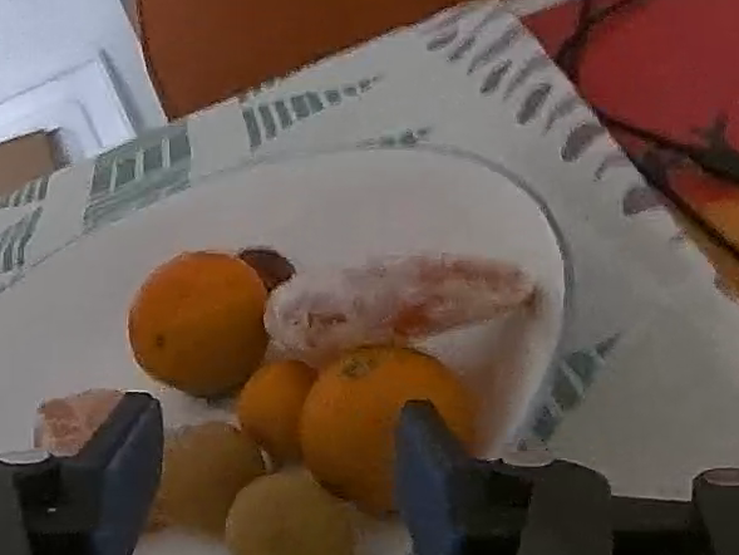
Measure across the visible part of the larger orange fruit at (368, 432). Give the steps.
Actual size ~ 3.6 cm
Edge pixels: (315, 475), (448, 369)
Size in pixels = sqrt((448 - 315)**2 + (475 - 369)**2) = 170 px
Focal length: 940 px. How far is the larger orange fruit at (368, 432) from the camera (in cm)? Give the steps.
Depth = focal length * actual size / size in pixels = 940 * 3.6 / 170 = 19.9 cm
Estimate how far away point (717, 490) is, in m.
0.084
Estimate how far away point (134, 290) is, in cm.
31.0
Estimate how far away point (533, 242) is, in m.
0.216
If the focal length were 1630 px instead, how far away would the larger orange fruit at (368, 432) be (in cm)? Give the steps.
Depth = focal length * actual size / size in pixels = 1630 * 3.6 / 170 = 34.5 cm
